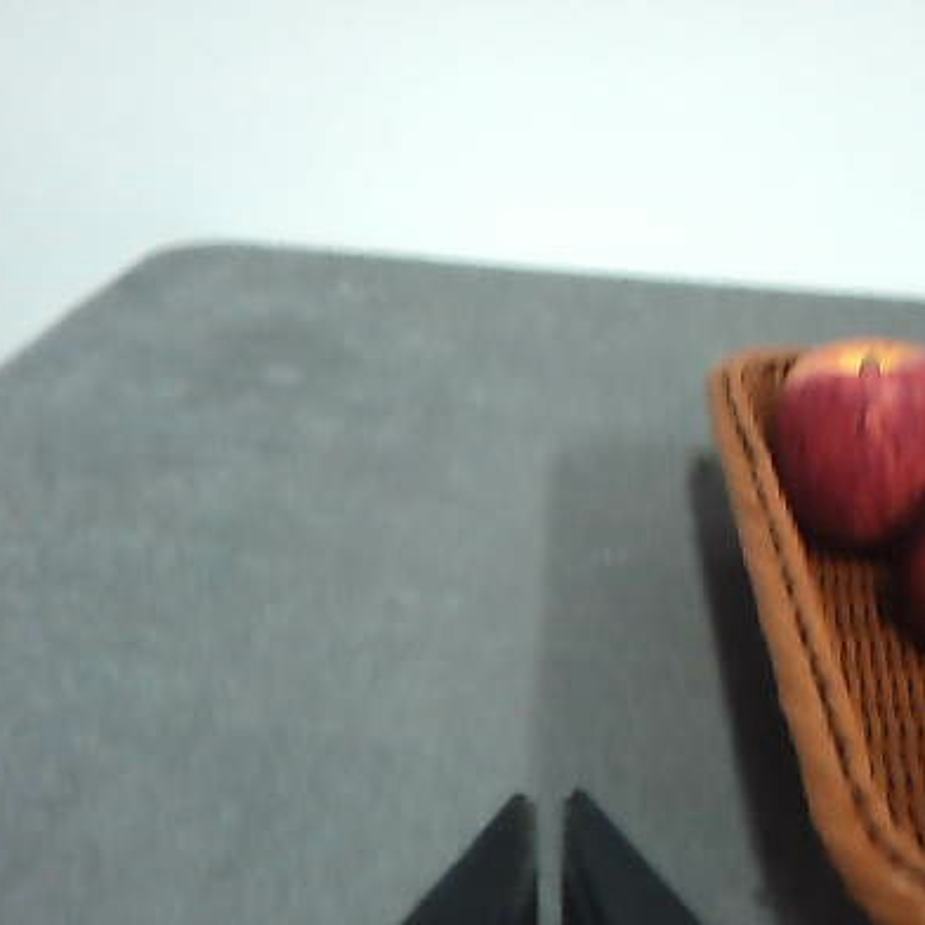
Operator: Trimming one side off the image so that the basket at (914, 744) stays in, which side goes, the left or right?
Robot: left
Operator: The red fruit at (871, 437) should sit in the middle of the final image. Adding canvas is not allowed, only trimming: which side, right or left?
Robot: left
